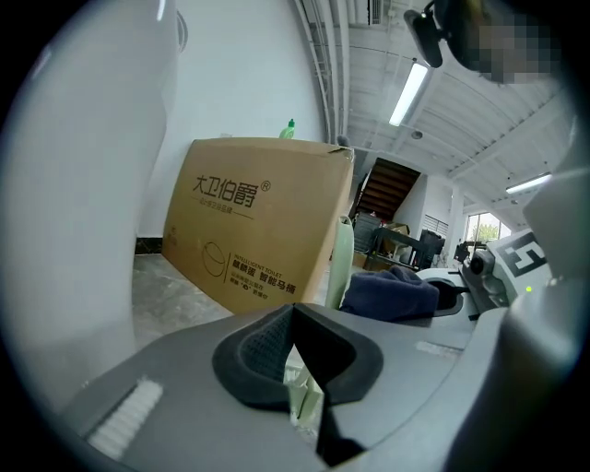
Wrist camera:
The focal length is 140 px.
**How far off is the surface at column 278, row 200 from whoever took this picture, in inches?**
Estimated at 16 inches.

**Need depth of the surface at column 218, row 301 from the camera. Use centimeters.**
Close to 47 centimeters.

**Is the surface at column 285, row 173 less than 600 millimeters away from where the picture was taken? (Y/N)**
Y

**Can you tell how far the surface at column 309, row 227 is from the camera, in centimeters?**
I'd say 39 centimeters.

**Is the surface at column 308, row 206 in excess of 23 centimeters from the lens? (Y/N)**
Y

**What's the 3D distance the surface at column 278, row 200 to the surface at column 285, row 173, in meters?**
approx 0.09 meters

